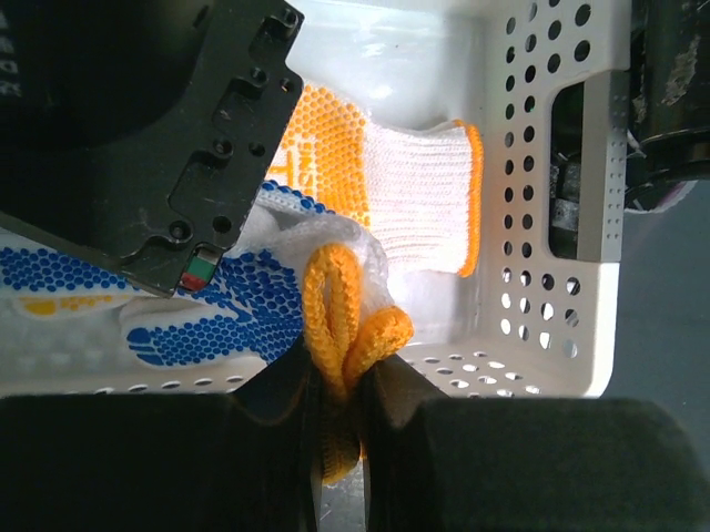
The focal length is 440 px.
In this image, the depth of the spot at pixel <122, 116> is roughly 73 mm.
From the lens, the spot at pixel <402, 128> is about 240 mm away.
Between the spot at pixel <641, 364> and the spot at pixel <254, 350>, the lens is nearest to the spot at pixel <254, 350>.
